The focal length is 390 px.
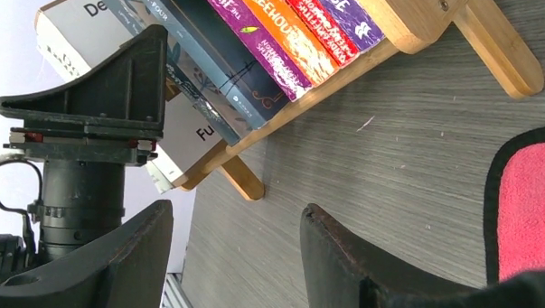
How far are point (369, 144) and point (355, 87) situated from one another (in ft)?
0.203

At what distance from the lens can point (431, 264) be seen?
29.6 centimetres

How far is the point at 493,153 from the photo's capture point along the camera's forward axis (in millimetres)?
267

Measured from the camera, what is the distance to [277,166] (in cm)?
50.0

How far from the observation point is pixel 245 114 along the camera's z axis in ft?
0.945

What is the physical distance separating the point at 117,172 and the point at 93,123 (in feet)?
0.140

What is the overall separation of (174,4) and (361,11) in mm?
171

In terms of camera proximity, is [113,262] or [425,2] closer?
[113,262]

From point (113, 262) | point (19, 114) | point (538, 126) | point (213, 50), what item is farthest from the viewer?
point (213, 50)

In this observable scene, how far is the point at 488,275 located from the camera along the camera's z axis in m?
0.256

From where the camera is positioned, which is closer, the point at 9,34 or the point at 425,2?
the point at 425,2

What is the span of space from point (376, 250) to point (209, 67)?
0.232 m

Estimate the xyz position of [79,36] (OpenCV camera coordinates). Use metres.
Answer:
(-0.188, -0.114, 0.367)

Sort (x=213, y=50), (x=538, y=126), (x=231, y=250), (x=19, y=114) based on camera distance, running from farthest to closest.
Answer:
(x=231, y=250), (x=213, y=50), (x=538, y=126), (x=19, y=114)

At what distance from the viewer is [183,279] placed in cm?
76.3

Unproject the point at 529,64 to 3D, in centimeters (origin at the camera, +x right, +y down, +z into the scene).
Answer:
(14.9, -5.2, 23.9)

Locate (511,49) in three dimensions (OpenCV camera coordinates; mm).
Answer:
(135, -60, 233)

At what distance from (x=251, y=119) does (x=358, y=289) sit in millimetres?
219

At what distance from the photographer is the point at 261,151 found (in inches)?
21.24

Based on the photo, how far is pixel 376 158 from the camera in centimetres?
35.6

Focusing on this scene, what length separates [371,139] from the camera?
1.196 feet

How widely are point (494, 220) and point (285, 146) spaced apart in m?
0.270

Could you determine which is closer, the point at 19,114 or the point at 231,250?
the point at 19,114
